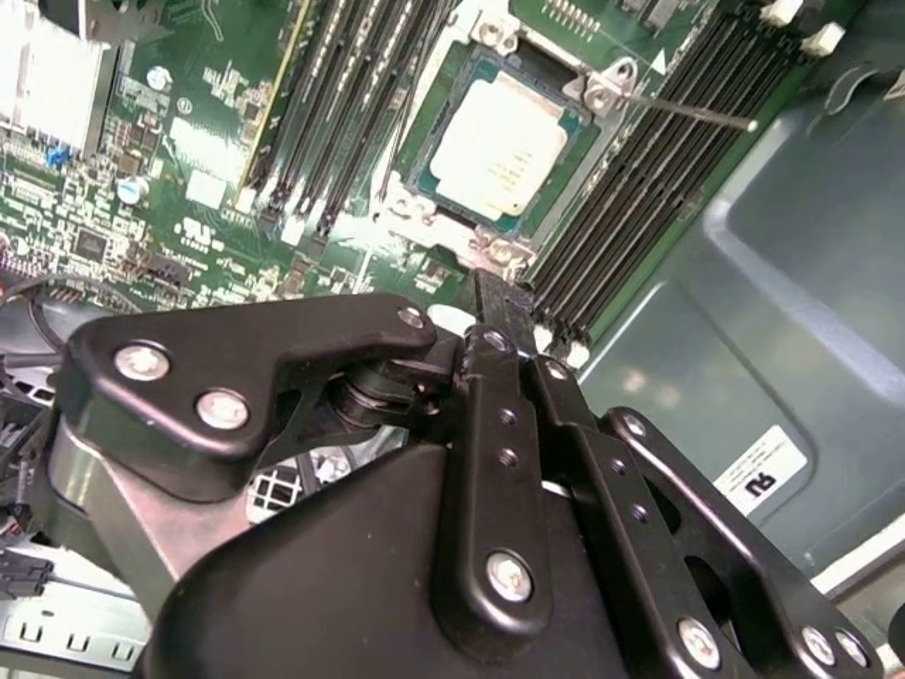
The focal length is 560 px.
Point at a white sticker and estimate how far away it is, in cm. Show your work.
Location: (774, 459)
Edges: (745, 453), (777, 489)
Apparent size = √((777 - 745)² + (489 - 453)²) = 48 px
Real size ≈ 1.4 cm
Depth = focal length × real size / apparent size = 560 × 1.4 / 48 = 16.3 cm
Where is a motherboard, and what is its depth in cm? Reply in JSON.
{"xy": [205, 152], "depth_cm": 21.5}
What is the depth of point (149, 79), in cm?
19.8
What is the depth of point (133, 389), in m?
0.065
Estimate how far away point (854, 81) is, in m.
0.189
